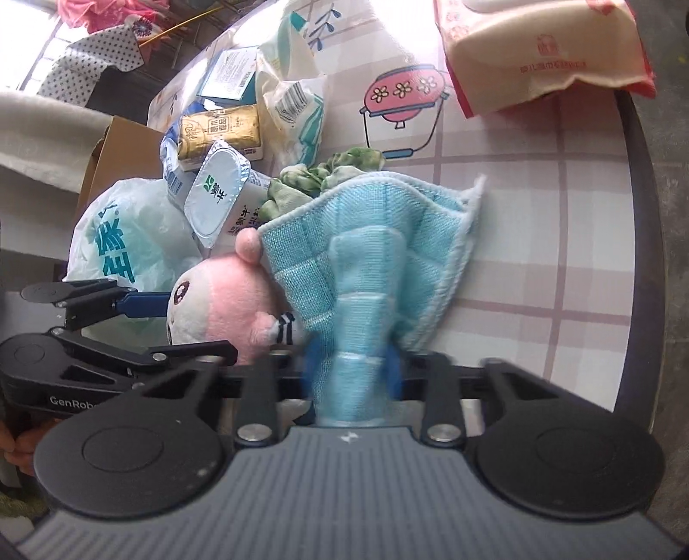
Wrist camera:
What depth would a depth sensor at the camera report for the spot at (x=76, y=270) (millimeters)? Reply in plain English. Close to 230 millimetres.
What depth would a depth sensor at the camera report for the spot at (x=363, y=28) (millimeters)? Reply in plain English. Close to 226 millimetres.
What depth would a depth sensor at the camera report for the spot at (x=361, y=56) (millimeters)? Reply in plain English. Close to 223 millimetres.
